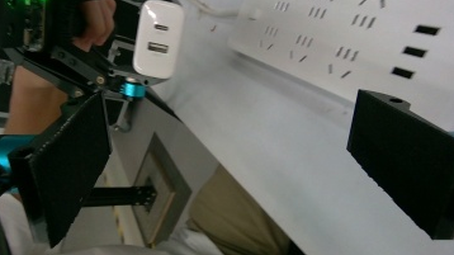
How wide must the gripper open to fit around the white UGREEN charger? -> About 0.026 metres.
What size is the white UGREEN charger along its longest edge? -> About 0.047 metres.
